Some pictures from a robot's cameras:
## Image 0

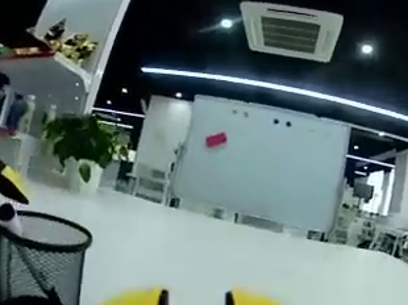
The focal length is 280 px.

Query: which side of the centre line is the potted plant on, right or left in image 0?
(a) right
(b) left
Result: b
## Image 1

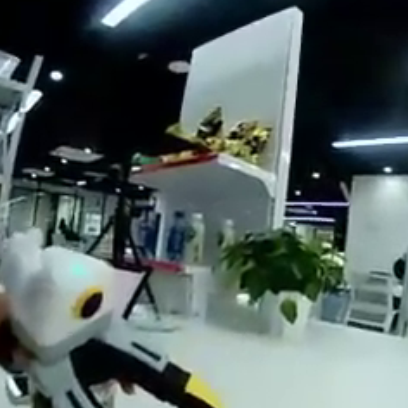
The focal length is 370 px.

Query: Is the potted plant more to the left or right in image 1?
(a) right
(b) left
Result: a
